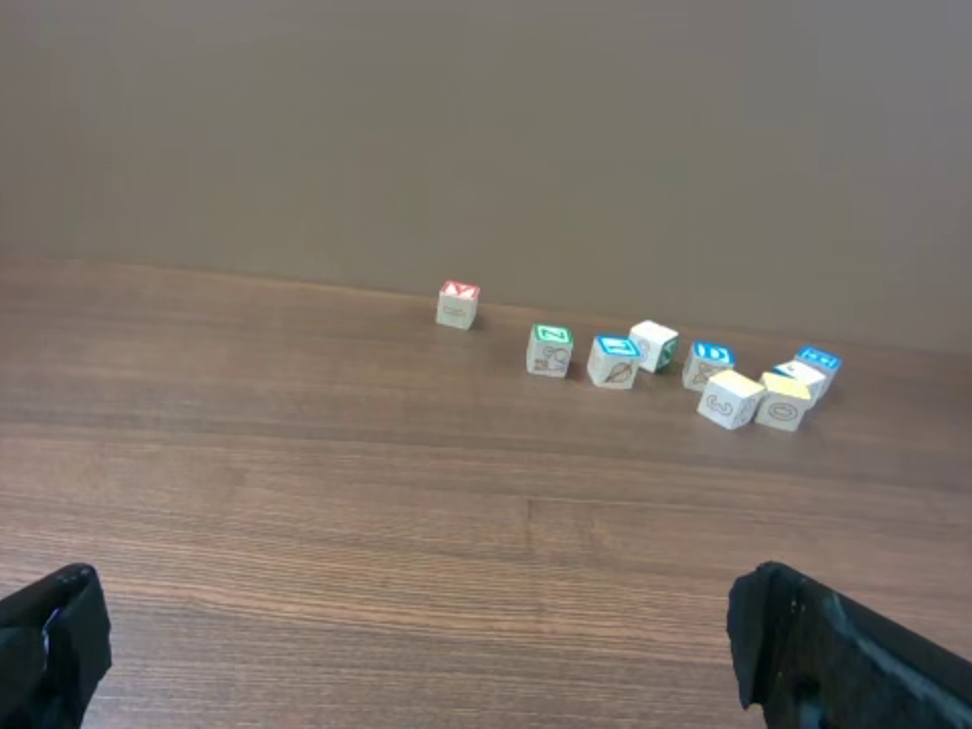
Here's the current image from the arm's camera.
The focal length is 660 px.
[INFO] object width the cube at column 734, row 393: 0.038 meters
